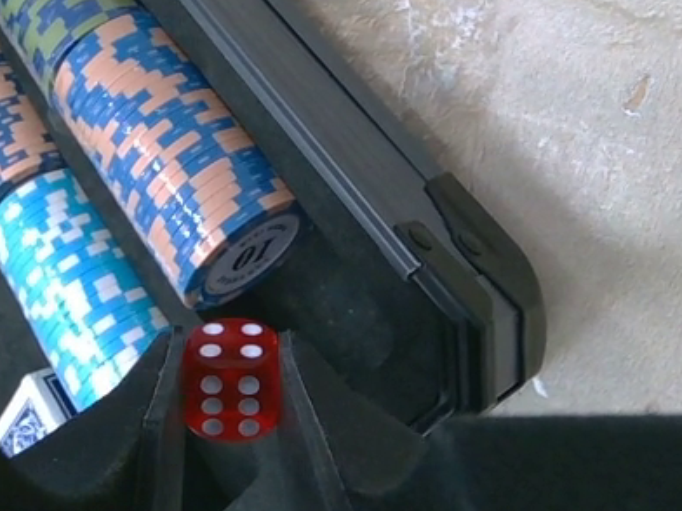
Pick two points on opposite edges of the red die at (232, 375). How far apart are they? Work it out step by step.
Actual size ≈ 2.1 cm
Opposite edges: (232, 318), (232, 442)
Size in the image = 442 - 318 = 124 px
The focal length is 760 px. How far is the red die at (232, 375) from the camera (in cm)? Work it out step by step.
Distance from the camera = focal length * actual size / size in the image = 760 * 2.1 / 124 = 12.9 cm
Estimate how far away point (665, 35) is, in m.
0.166
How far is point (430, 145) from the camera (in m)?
0.204
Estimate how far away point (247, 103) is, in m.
0.177
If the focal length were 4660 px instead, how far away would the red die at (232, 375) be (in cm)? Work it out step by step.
Distance from the camera = focal length * actual size / size in the image = 4660 * 2.1 / 124 = 78.9 cm
